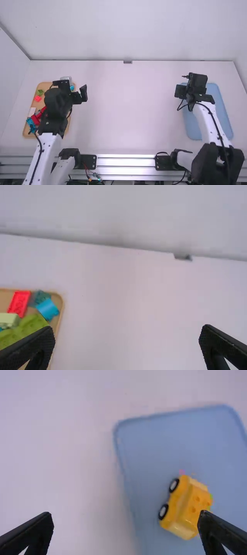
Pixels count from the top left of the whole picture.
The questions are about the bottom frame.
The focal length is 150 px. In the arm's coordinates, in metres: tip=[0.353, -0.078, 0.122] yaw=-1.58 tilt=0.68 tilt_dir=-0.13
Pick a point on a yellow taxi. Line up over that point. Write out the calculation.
Yellow taxi: at (186, 514)
Where the gripper would land: (115, 506)
Error right in the picture ≈ 0.093 m
Error up in the picture ≈ -0.008 m
Picture right, in the arm's axes = (cos(yaw), sin(yaw)) = (cos(-1.58), sin(-1.58)) = (-0.009, -1.000)
Picture up, in the arm's axes = (-sin(yaw), cos(yaw)) = (1.000, -0.009)
Move = error right × picture right + error up × picture up = 0.093 × (-0.009, -1.000) + (-0.008) × (1.000, -0.009) = (-0.009, -0.093) m
New position = tip + move = (0.353, -0.078) + (-0.009, -0.093) = (0.344, -0.171) m
Length of the move = √((-0.009)² + (-0.093)²) = 0.093 m
Lined up before moving (within 0.02 m)? 0.093 ≥ 0.02, so no
